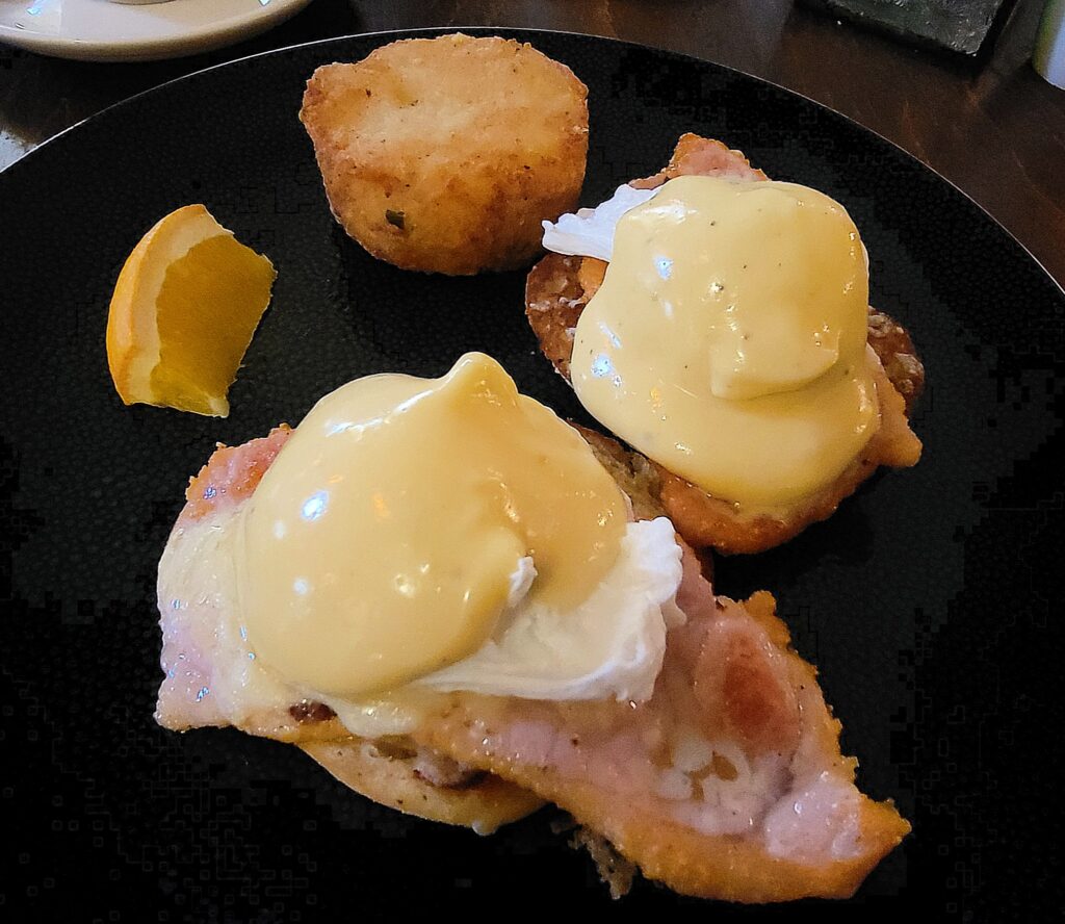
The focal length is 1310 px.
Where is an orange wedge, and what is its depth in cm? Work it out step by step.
Position in the image: (184, 312)
Endpoints: (159, 404), (212, 216)
Span in pixels = sqrt((212 - 159)**2 + (404 - 216)**2) = 195 px
Real span ~ 4.9 cm
Distance = focal length * real span / span in pixels = 1310 * 4.9 / 195 = 32.9 cm
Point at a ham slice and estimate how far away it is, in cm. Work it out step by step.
Position in the image: (604, 764)
Endpoints: (162, 605), (907, 828)
Span in pixels = sqrt((907 - 162)**2 + (828 - 605)**2) = 778 px
Real span ~ 15.5 cm
Distance = focal length * real span / span in pixels = 1310 * 15.5 / 778 = 26.1 cm
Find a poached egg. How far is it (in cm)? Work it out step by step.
Position in the image: (427, 559)
Endpoints: (159, 575), (678, 550)
Span in pixels = sqrt((678 - 159)**2 + (575 - 550)**2) = 520 px
Real span ~ 9.8 cm
Distance = focal length * real span / span in pixels = 1310 * 9.8 / 520 = 24.7 cm
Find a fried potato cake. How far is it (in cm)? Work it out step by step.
Position in the image: (448, 149)
Endpoints: (314, 145), (585, 156)
Span in pixels = sqrt((585 - 314)**2 + (156 - 145)**2) = 271 px
Real span ~ 7.2 cm
Distance = focal length * real span / span in pixels = 1310 * 7.2 / 271 = 34.8 cm
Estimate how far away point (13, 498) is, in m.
0.306
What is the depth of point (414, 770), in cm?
26.7
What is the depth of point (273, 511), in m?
0.250
